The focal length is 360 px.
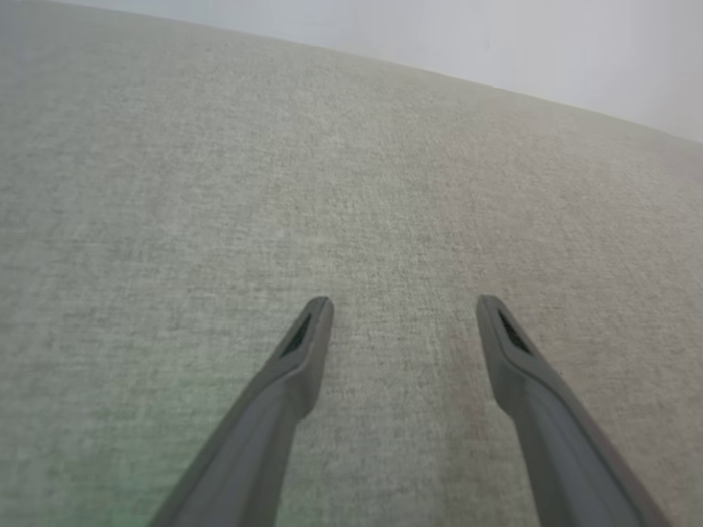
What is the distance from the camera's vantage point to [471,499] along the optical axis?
81mm

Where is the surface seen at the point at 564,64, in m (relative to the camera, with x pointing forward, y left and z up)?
(0.477, -0.308, 0.290)

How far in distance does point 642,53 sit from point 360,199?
615mm

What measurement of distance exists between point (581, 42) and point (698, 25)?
0.618 ft

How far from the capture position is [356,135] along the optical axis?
0.552ft

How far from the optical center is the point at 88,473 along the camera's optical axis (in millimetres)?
75

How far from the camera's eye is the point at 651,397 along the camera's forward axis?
0.104 metres

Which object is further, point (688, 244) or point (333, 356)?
point (688, 244)

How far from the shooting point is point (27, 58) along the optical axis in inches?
6.82

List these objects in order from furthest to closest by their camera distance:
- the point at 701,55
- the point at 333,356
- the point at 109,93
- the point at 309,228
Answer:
the point at 701,55 → the point at 109,93 → the point at 309,228 → the point at 333,356

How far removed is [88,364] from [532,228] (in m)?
0.151

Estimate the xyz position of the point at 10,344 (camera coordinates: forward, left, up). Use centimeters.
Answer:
(8.7, 7.7, -1.8)

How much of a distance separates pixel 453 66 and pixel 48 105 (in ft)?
1.525

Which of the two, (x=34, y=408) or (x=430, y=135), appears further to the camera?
(x=430, y=135)

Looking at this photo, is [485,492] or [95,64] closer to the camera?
[485,492]

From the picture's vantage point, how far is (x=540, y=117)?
0.781ft

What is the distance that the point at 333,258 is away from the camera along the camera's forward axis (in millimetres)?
116

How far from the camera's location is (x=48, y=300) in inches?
3.75

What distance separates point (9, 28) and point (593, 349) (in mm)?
320

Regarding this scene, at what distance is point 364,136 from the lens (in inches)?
6.63

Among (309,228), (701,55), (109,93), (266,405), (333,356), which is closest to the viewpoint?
(266,405)

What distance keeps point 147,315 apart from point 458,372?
82 millimetres

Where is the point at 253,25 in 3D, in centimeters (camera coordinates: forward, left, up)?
(42.6, 11.6, 28.1)
